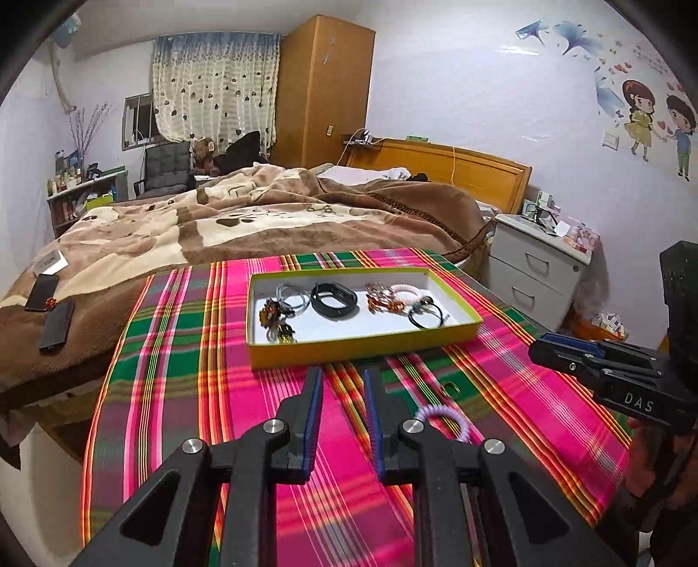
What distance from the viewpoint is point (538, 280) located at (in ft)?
2.594

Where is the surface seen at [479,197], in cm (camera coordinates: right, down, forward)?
(71.5, -57.5, 123.1)

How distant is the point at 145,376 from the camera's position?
0.708 feet

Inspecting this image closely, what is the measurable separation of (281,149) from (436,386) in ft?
8.294

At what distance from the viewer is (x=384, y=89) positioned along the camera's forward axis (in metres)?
1.624

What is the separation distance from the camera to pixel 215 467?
2.46 inches

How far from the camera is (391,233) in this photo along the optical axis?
84.2cm

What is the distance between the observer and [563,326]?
2.848 feet

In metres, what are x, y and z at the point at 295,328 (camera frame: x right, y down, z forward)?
(-0.060, 0.028, 0.316)

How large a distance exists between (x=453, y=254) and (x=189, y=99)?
259.9cm

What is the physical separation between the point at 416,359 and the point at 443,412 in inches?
3.10

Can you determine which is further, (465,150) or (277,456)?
(465,150)

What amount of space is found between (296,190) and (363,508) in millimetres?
1336

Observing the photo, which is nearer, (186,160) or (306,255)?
(306,255)

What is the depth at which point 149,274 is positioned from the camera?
50.3 cm

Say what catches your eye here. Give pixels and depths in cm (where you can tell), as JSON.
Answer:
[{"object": "brown blanket", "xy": [271, 218], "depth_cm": 84.1}, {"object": "yellow-green tray", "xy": [362, 349], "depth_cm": 27.5}, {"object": "white nightstand", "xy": [536, 270], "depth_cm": 78.8}, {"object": "black wristband", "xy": [333, 300]}, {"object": "purple coil hair tie", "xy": [440, 416]}]

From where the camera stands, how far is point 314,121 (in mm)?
1718

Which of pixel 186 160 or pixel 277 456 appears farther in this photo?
pixel 186 160
